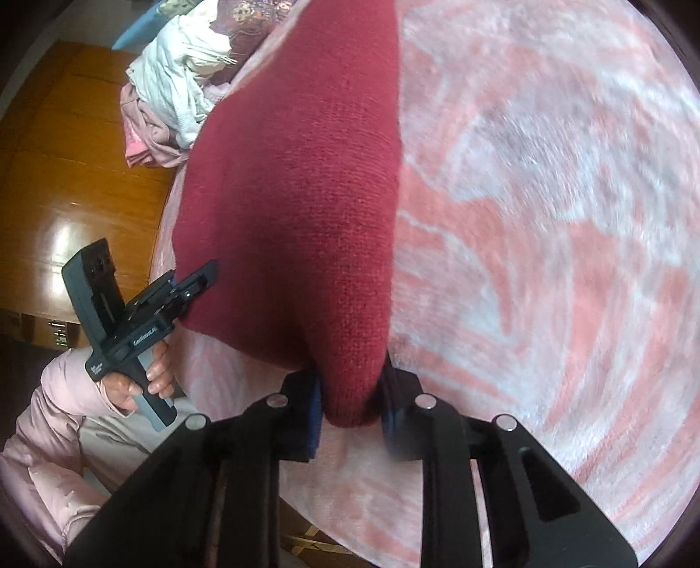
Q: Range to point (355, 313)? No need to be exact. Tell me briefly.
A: Approximately 0.09 meters.
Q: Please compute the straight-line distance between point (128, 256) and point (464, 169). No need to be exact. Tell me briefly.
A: Looks like 2.23 meters.
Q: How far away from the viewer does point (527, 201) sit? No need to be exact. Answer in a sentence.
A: I'd estimate 0.08 meters.
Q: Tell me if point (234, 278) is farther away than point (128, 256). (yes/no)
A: no
